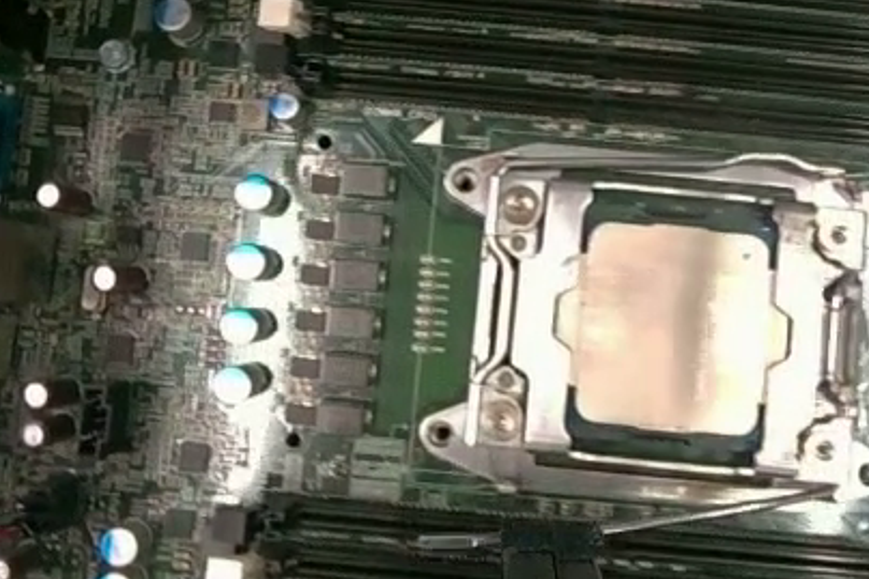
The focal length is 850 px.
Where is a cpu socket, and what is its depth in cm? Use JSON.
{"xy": [670, 328], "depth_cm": 18.3}
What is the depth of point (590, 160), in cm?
19.0
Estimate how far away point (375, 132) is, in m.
0.194
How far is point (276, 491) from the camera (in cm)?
18.8
